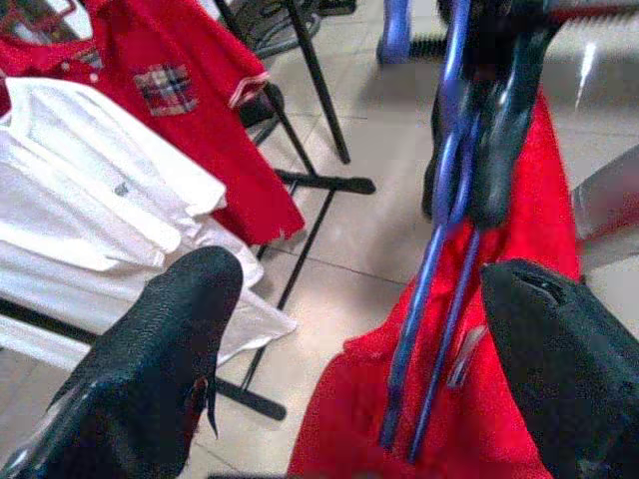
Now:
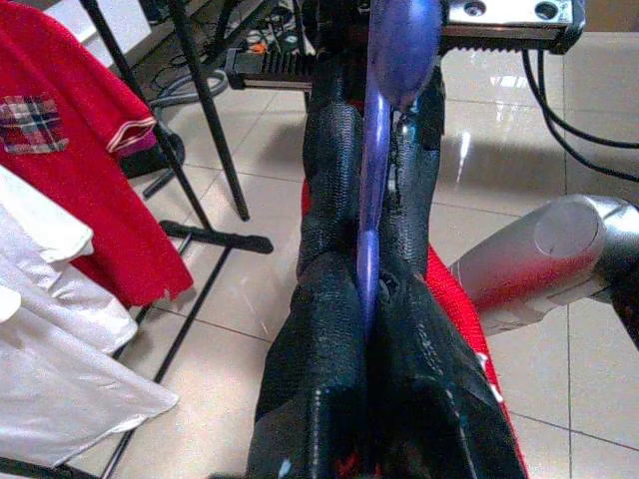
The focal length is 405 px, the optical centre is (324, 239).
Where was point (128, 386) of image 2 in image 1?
[258, 311]
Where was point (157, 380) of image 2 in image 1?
[279, 309]
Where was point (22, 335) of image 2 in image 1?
hidden
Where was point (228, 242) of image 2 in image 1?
[331, 186]
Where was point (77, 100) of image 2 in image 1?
[202, 63]
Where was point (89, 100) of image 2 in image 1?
[212, 62]
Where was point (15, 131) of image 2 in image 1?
[157, 95]
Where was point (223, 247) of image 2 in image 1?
[327, 191]
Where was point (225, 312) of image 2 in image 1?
[333, 251]
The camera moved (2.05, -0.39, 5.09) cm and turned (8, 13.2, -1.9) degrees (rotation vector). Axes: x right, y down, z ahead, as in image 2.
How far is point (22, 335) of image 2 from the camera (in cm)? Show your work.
In image 1: hidden, so can't triangulate
Depth ≈ 56.8 cm
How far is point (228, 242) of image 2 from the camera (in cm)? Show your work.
In image 1: (331, 186)
Lens distortion: small
Without the rotation = (331, 186) rotated by (-8, -13.2, 1.9) degrees = (237, 241)
Disparity in x = 237 - 228 = 9 px, too small to triangulate
Depth ≈ 116.2 cm
